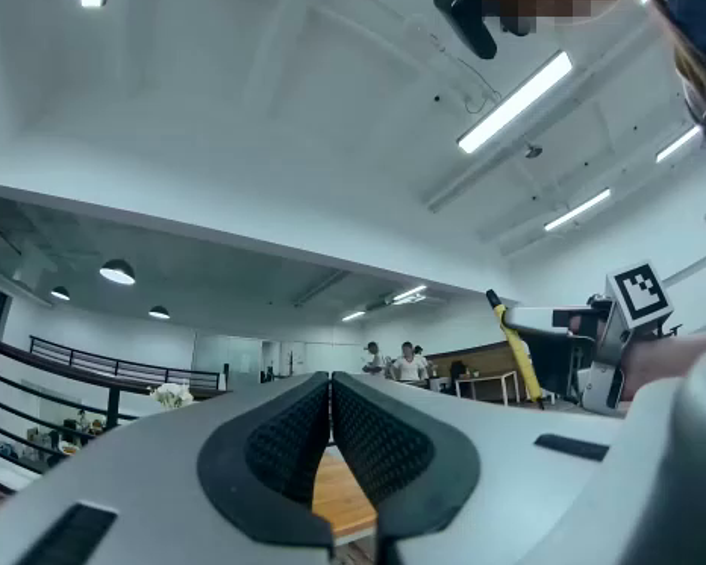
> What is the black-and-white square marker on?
A white cube.
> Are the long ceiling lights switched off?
No, they're lit.
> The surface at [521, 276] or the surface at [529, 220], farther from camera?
The surface at [521, 276].
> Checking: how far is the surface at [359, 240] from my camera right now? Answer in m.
2.44 m.
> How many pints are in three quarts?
There are six pints in three quarts.
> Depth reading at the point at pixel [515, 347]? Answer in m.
0.24 m.
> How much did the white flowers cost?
Can't tell from the photo.
